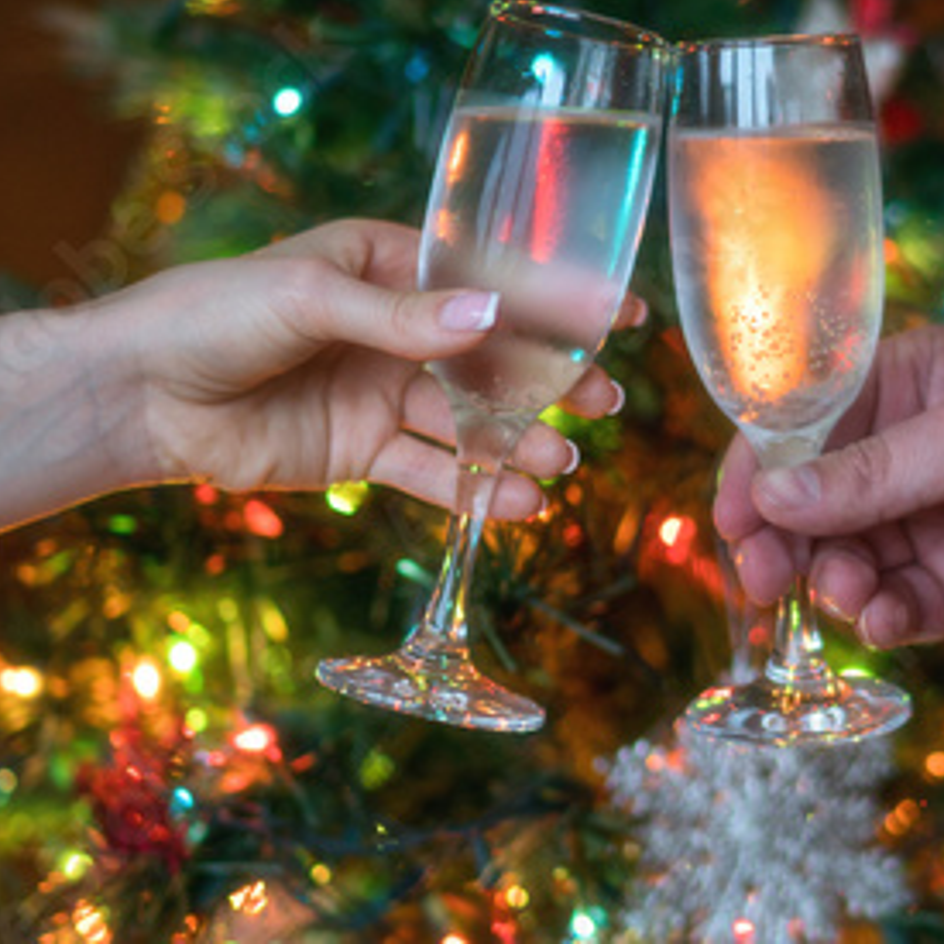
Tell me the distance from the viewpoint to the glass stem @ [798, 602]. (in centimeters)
66 cm

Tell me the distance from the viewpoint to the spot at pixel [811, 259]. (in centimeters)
62 cm

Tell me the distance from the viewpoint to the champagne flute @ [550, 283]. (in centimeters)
62 cm

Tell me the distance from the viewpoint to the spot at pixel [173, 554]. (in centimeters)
82 cm

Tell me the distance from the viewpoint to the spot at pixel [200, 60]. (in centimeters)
77 cm

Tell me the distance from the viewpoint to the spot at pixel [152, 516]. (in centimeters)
81 cm

